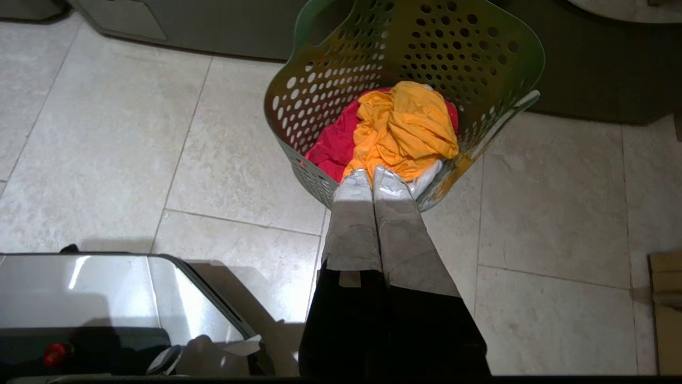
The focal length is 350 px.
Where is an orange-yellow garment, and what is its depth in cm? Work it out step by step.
Pixel: (403, 135)
Opposite edges: (355, 147), (449, 117)
Size in pixels = sqrt((449 - 355)^2 + (147 - 117)^2) = 99 px
Physical size: about 18.9 cm
Depth = focal length * physical size / size in pixels = 350 * 18.9 / 99 = 66.8 cm
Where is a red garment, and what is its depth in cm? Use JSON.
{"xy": [330, 153], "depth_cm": 68.3}
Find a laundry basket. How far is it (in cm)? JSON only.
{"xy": [455, 46], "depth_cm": 63.6}
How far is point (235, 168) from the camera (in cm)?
76.0
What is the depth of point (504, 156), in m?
0.82
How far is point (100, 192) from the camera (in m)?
0.73
